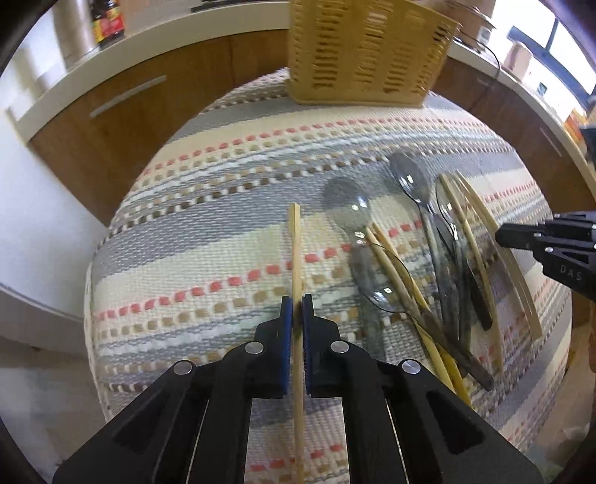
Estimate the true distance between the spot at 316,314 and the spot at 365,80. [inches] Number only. 9.4
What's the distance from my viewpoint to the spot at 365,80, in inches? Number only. 7.6
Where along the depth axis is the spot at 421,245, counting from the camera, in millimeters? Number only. 156
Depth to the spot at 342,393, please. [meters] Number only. 0.062
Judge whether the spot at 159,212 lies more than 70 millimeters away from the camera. yes
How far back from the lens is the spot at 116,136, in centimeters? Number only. 27.1
